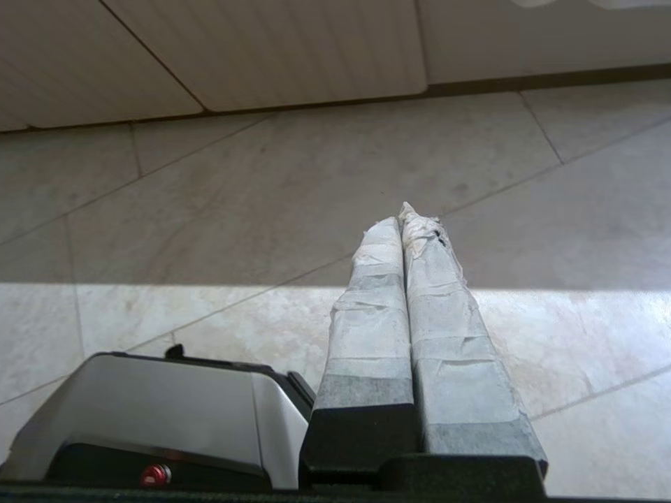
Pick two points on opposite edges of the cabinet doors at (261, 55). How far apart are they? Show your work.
Real size ≈ 42.4 cm
Edges: (156, 55), (421, 55)
Size in pixels = 421 - 156 = 265 px
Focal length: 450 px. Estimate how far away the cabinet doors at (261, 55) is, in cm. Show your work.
Distance = focal length × real size / size in pixels = 450 × 42.4 / 265 = 72.0 cm
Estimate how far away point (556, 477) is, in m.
0.615
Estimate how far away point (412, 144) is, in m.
0.812
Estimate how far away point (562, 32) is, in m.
0.645
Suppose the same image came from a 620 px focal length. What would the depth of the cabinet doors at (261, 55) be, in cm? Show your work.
Distance = focal length × real size / size in pixels = 620 × 42.4 / 265 = 99.2 cm
